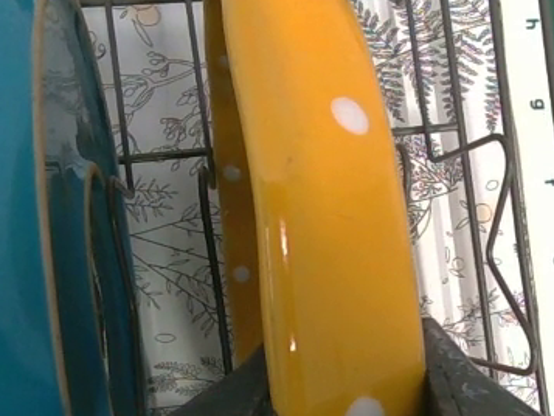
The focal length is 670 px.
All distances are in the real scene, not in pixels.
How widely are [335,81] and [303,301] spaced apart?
0.119 ft

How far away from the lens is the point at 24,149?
106mm

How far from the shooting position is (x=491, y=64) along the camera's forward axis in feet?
0.981

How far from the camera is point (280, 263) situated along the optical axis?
9.5cm

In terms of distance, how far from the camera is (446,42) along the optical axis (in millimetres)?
298

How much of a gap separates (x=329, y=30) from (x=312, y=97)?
16mm

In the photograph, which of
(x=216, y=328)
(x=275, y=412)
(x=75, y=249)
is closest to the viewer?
(x=275, y=412)

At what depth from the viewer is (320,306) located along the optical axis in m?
0.095

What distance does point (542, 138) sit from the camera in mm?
297

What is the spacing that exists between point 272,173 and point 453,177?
0.213m

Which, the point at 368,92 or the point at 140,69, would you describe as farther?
the point at 140,69

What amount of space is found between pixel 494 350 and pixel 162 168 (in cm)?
16.3

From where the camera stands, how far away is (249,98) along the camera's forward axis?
0.340ft

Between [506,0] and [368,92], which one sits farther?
[506,0]

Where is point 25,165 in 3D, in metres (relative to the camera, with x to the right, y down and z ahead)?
(-0.037, -0.006, 0.105)

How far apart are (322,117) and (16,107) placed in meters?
0.047

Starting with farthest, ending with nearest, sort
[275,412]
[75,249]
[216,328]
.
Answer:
[216,328] → [75,249] → [275,412]

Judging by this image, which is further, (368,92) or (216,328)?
(216,328)

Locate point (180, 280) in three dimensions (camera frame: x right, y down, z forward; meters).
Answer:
(-0.039, 0.030, 0.285)

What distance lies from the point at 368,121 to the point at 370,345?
1.38 inches

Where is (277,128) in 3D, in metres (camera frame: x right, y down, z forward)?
(0.000, -0.012, 0.100)

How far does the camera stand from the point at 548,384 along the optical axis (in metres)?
0.289

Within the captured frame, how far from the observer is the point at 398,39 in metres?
0.297
